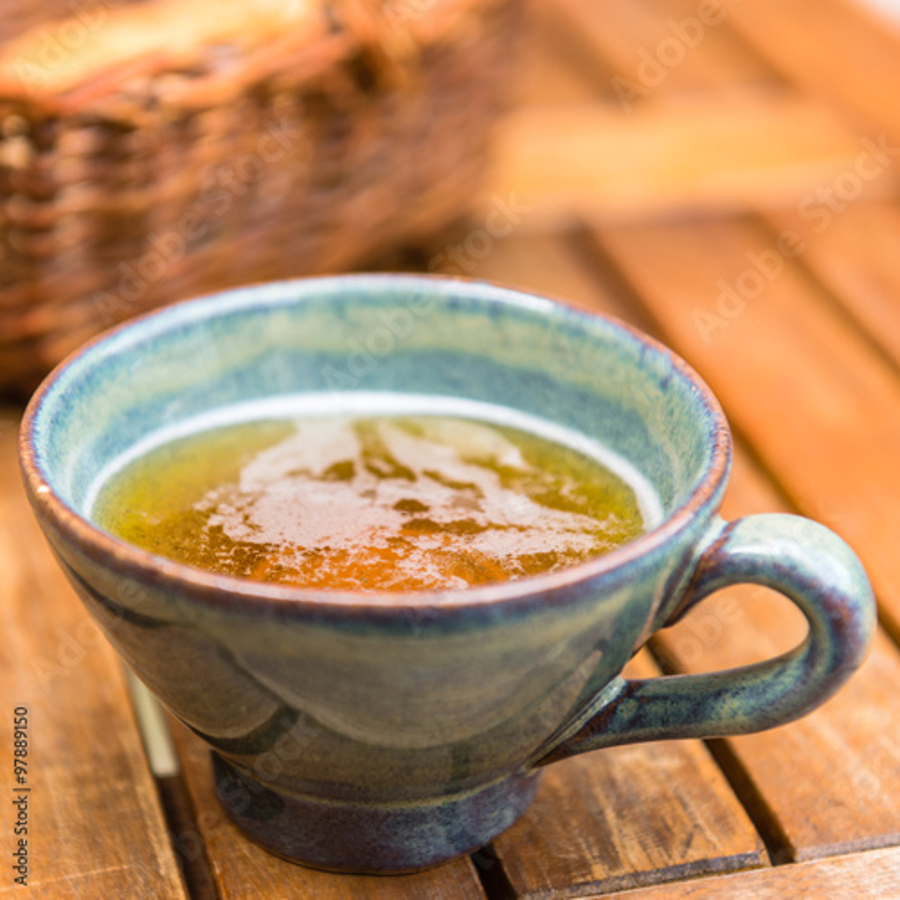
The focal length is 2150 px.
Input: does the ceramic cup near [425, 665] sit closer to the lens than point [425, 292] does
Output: Yep.
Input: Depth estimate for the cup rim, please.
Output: 31.3 centimetres.
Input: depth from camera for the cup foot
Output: 35.5 centimetres.
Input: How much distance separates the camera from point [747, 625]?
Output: 43.6 centimetres.
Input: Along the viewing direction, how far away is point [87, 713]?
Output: 40.6 centimetres.
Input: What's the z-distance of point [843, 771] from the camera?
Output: 39.5 centimetres.
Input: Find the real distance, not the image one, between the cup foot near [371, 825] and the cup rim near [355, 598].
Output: 5.8 centimetres.
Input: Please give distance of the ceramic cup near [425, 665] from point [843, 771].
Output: 11.0 centimetres.
